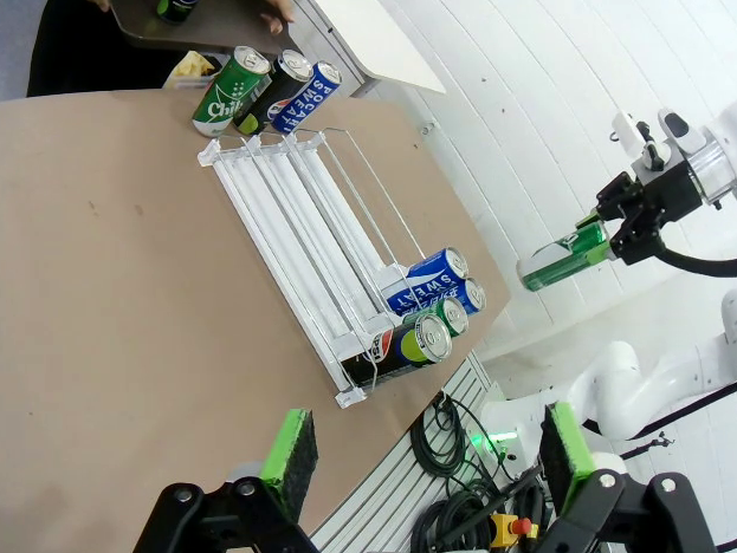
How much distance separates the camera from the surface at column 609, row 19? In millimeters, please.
1392mm or so.
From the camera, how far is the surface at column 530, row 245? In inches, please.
It's roughly 76.6in from the lens.
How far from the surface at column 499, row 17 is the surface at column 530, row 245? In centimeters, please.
109.3cm or so.
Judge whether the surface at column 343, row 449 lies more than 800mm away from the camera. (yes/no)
No.
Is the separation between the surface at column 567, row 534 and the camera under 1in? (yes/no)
No.
